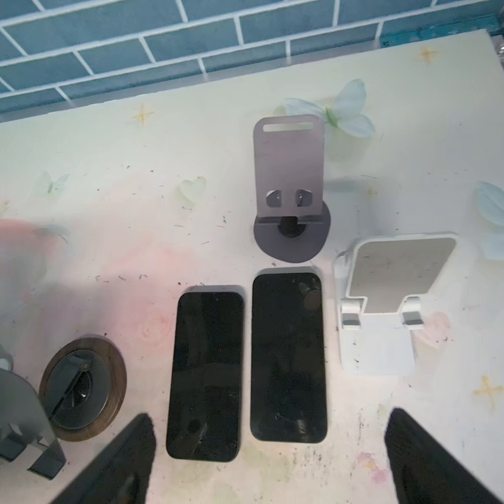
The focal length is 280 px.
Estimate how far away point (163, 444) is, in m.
0.278
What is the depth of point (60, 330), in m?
0.323
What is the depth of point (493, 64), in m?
0.349
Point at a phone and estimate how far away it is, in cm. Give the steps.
Position in the image: (207, 355)
Edges: (171, 374), (241, 377)
Size in the image = √((241 - 171)² + (377 - 374)²) = 70 px
Actual size ≈ 7.1 cm
Depth = focal length × actual size / size in the image = 280 × 7.1 / 70 = 28.4 cm
